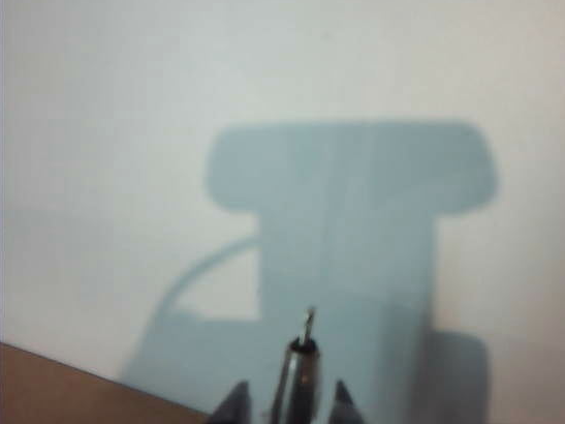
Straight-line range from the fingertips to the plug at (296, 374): 0.7 cm.
